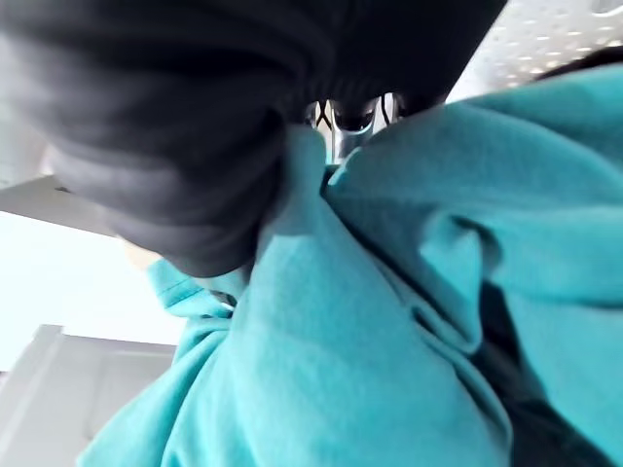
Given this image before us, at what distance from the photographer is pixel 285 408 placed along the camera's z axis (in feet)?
0.21

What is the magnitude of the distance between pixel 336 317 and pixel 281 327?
0.041 ft

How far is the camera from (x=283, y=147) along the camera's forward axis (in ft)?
0.23

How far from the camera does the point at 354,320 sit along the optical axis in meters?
0.07

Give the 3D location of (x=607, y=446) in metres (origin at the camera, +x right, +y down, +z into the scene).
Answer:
(0.067, 0.043, 0.065)

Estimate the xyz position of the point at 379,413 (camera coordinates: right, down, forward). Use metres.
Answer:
(0.016, 0.033, 0.062)

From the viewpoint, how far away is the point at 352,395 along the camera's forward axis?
63 mm

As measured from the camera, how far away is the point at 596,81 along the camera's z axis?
7.0cm

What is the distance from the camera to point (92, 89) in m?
0.04

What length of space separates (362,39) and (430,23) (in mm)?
14

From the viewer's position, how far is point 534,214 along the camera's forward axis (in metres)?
0.07

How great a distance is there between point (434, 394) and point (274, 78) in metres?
0.07

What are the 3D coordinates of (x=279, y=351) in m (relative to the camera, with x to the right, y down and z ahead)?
(-0.004, 0.023, 0.068)

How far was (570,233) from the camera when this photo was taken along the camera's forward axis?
64 mm

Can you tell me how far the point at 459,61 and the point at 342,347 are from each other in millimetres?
73

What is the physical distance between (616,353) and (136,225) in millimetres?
106

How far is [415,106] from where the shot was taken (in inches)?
3.52

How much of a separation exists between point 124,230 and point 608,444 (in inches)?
4.64
